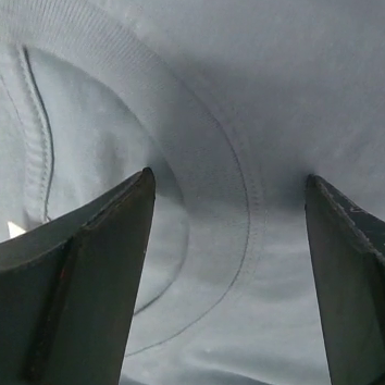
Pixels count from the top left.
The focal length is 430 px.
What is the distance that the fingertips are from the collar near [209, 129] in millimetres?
22 millimeters
